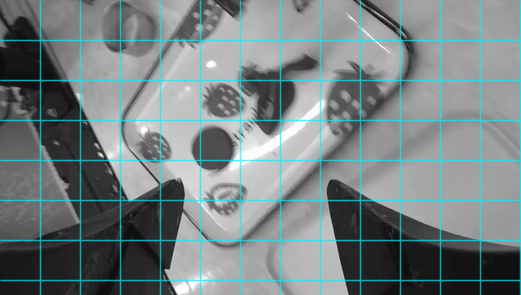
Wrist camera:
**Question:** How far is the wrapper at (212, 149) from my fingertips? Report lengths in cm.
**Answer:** 23.4

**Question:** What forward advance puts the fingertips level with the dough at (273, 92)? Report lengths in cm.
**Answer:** 18.4

